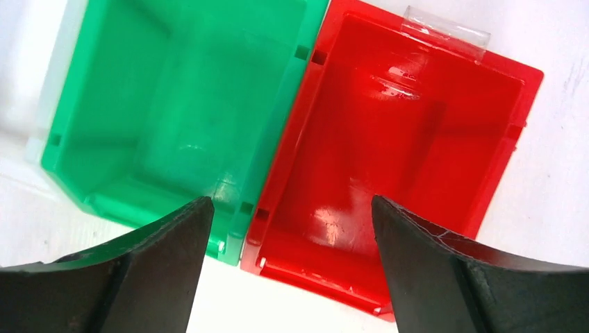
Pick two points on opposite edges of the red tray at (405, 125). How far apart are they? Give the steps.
True size ≈ 17.3 cm
Edge pixels: (340, 301), (435, 42)
Size in the image = √((435 − 340)² + (301 − 42)²) = 276 px
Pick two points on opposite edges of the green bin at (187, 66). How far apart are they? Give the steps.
True size ≈ 11.9 cm
Edge pixels: (71, 60), (281, 132)
Size in the image = √((281 − 71)² + (132 − 60)²) = 222 px
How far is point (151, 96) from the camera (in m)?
0.228
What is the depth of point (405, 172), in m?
0.236
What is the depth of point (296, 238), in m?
0.240
